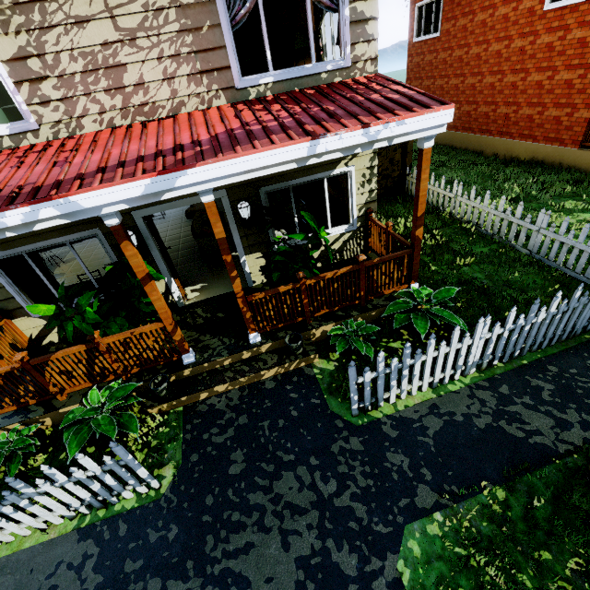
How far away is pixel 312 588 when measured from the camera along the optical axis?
9.99ft

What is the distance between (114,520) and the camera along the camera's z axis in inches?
151

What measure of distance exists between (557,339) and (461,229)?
4.09 meters

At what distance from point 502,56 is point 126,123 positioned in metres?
13.6

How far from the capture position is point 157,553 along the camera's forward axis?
3.48 metres

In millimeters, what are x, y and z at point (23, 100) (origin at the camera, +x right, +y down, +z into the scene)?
(-3857, -2757, 4191)

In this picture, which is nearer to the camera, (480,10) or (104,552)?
(104,552)

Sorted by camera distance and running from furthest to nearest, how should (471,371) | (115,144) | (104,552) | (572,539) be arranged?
(471,371)
(115,144)
(104,552)
(572,539)

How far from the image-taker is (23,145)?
4.45m

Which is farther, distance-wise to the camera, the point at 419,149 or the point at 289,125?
the point at 419,149

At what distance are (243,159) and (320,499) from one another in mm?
4260

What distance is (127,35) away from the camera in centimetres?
412

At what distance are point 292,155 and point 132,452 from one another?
4894mm

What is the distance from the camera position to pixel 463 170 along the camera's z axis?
1194 cm

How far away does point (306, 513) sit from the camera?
141 inches

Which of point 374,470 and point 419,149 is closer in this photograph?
point 374,470

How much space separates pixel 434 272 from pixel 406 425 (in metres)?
3.69

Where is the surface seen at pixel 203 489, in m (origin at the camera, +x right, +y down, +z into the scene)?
(-1.23, 2.61, 3.97)

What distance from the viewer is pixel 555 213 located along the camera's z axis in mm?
8023

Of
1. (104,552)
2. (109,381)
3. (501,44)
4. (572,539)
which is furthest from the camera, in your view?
(501,44)

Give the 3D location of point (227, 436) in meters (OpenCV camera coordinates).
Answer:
(-1.03, 2.15, 4.48)

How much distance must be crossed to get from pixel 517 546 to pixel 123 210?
7.13 metres

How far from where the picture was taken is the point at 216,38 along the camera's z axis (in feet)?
14.4
